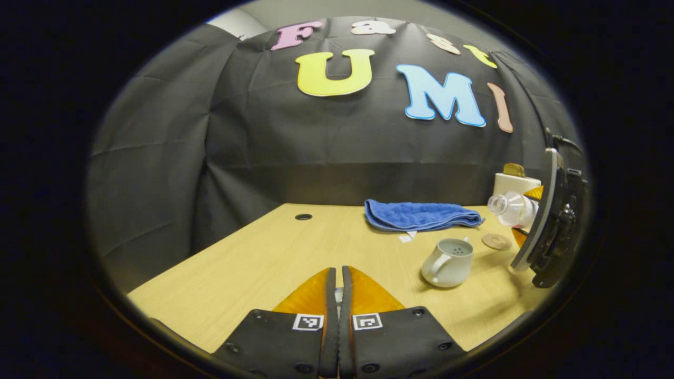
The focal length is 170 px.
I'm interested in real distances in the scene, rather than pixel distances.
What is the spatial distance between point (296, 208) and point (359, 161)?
32.1cm

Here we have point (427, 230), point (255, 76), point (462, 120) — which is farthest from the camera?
point (255, 76)

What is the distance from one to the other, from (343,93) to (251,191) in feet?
1.998

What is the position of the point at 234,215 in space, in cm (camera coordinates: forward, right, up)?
(71.6, -50.5, -11.9)

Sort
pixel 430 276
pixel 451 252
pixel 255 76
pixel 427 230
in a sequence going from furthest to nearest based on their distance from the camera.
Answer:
pixel 255 76
pixel 427 230
pixel 451 252
pixel 430 276

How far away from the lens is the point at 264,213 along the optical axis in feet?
2.406

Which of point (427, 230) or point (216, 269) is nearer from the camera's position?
point (216, 269)

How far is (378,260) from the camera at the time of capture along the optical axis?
0.295 meters

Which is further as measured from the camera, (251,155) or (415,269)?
(251,155)

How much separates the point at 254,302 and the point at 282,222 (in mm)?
352

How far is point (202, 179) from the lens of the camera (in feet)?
2.080

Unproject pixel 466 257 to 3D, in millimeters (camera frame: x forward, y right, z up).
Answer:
(169, 180, -101)

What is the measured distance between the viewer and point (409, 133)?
21.51 inches

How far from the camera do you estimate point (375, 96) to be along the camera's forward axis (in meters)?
0.532

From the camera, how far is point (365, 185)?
62.8 centimetres

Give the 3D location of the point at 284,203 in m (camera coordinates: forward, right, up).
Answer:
(0.722, -0.234, -0.051)

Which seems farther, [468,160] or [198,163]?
[198,163]

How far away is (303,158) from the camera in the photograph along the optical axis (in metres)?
0.620

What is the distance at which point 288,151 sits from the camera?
617mm

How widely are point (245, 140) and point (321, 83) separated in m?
0.418

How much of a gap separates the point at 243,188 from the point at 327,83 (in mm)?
627

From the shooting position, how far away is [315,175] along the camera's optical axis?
640 mm

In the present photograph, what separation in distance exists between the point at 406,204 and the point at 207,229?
0.941 m
